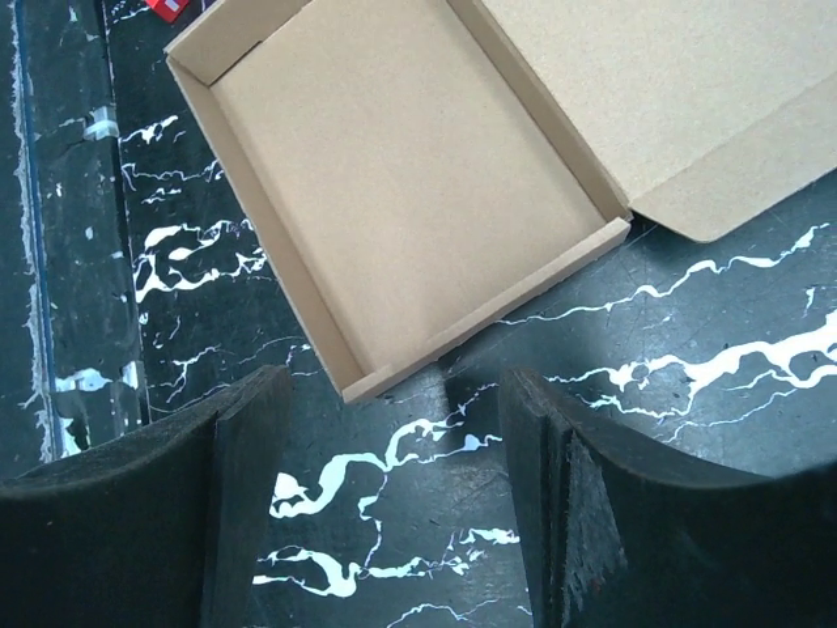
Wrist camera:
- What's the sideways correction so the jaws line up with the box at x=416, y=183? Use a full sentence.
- The left-right offset of the box at x=416, y=183 with respect to the end effector is 0.3in to the right.
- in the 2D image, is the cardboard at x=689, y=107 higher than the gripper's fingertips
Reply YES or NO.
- YES.
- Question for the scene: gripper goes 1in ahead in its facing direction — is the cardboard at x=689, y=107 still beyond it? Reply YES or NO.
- YES
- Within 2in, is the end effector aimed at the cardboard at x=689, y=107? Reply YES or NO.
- NO
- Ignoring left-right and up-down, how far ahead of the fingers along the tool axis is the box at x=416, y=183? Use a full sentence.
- The forward distance from the fingertips along the gripper's pointing direction to the box at x=416, y=183 is 4.8in.
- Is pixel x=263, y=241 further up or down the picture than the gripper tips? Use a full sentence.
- In the picture, pixel x=263, y=241 appears further up.
